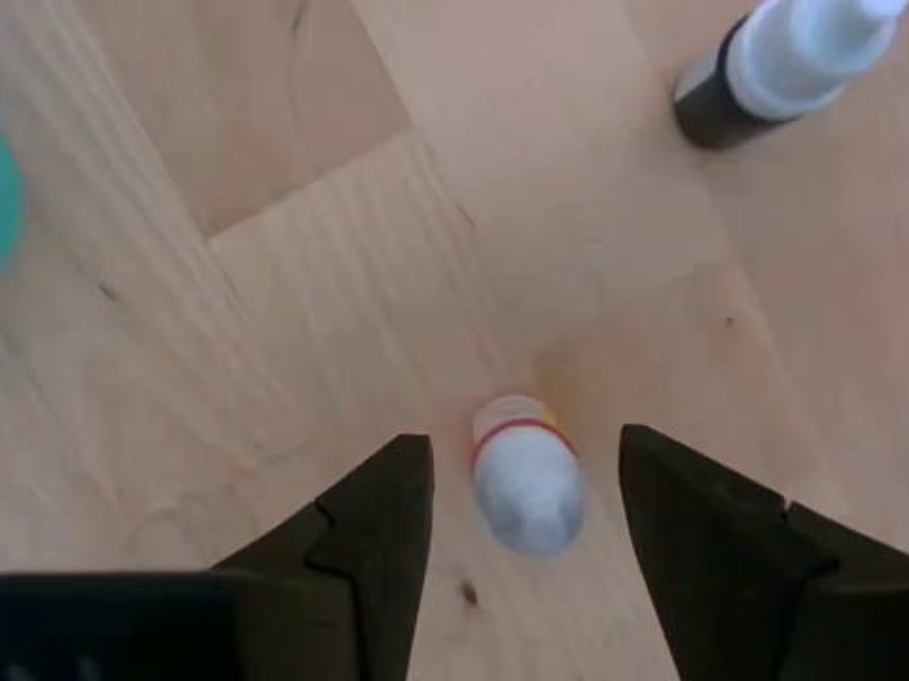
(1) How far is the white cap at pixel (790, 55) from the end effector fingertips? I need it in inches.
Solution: 2.8 inches
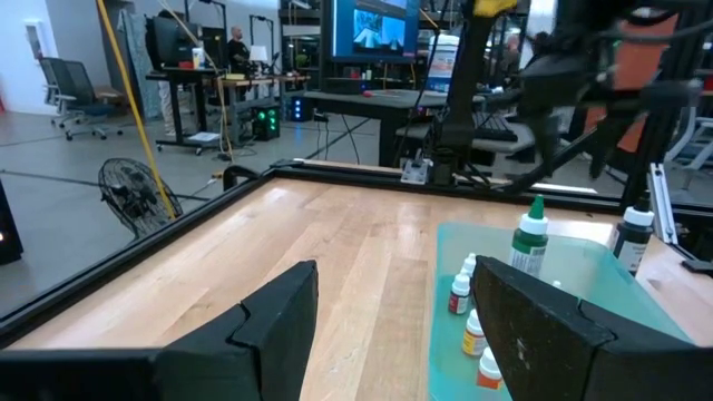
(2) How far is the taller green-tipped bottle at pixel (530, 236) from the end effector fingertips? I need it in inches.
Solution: 12.4 inches
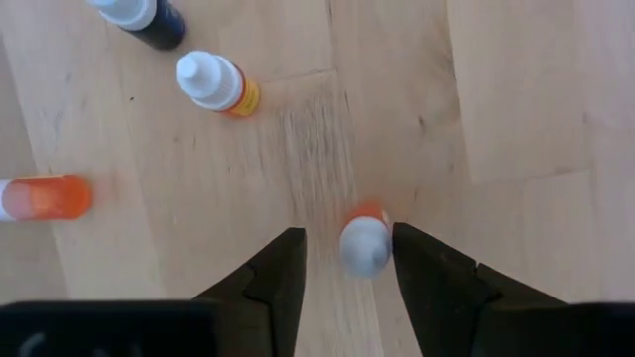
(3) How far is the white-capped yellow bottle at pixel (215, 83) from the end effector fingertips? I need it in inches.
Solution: 2.5 inches
